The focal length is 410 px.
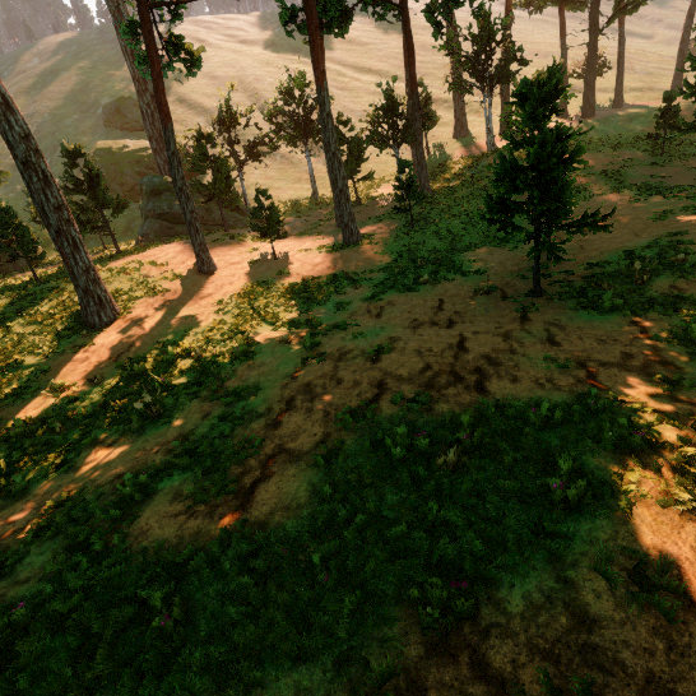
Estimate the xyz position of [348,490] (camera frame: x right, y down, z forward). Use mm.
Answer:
(8, 2215, 6287)

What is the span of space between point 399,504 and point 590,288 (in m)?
10.4

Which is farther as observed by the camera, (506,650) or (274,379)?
(274,379)

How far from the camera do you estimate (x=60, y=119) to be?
4984 cm

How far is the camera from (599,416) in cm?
669

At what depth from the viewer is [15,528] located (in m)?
7.51

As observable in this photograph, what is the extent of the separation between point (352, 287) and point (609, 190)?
17.0 meters

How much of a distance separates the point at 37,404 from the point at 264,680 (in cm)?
1099

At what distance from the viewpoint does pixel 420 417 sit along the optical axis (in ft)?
24.5

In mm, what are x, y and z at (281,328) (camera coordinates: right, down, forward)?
(-2333, -671, 14207)

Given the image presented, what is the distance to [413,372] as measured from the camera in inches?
361

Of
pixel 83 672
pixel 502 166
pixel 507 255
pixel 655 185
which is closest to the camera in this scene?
pixel 83 672

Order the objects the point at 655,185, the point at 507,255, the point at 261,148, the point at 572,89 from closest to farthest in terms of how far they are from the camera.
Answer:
the point at 507,255
the point at 655,185
the point at 261,148
the point at 572,89

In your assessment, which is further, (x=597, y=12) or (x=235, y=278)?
(x=597, y=12)

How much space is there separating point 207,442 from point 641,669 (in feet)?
24.4

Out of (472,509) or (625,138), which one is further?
(625,138)

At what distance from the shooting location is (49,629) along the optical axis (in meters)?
5.15

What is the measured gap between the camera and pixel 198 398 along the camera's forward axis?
10.6 metres

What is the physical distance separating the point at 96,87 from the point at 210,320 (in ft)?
192

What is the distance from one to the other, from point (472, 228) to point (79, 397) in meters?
19.5

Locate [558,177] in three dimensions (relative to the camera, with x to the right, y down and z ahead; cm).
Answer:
(645, -519, 1262)

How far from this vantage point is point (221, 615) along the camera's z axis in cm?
488

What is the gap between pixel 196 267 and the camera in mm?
20181
